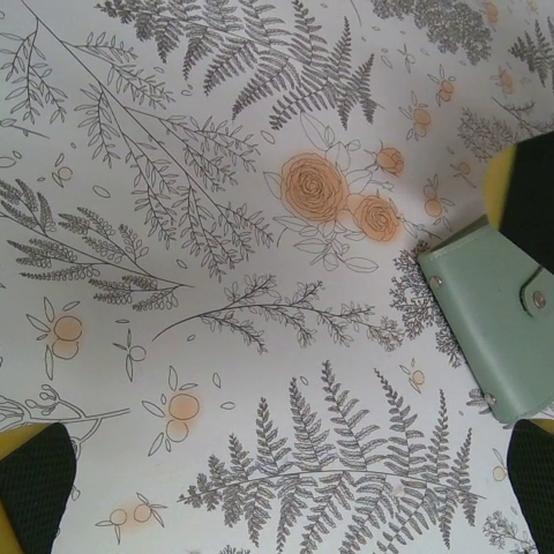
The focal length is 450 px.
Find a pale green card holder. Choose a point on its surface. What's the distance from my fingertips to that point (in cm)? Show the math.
Where the fingertips would meet: at (289, 442), depth ≈ 9.4 cm
Pale green card holder: at (501, 305), depth ≈ 25.1 cm
Ahead = object depth − fingertip depth = 25.1 − 9.4 = 15.7 cm
Right of the fingertips ≈ 12.2 cm
Down from the fingertips ≈ -1.9 cm
Straight-line distance = √(ahead² + right² + down²) = √(15.7² + 12.2² + (-1.9)²) = 20.0 cm
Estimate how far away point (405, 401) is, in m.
0.24
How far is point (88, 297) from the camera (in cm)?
18.8
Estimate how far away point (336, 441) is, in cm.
21.7
